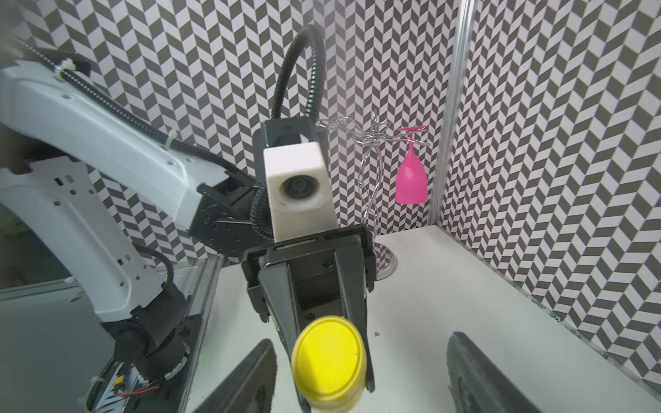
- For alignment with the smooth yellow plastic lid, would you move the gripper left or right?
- left
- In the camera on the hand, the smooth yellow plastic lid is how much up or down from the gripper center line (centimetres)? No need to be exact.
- 1 cm down
